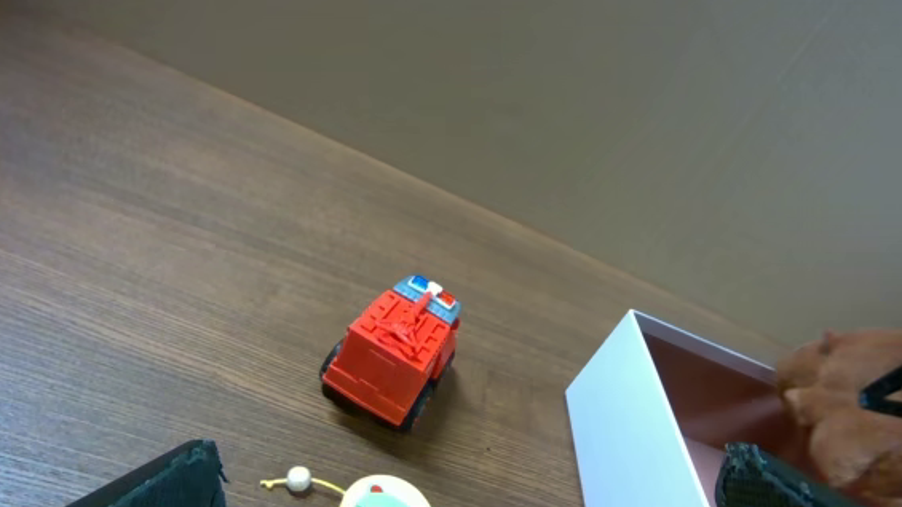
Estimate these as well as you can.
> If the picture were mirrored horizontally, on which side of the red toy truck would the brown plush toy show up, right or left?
Left
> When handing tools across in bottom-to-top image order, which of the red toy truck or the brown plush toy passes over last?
The red toy truck
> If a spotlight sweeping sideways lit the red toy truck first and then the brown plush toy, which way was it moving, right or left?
Right
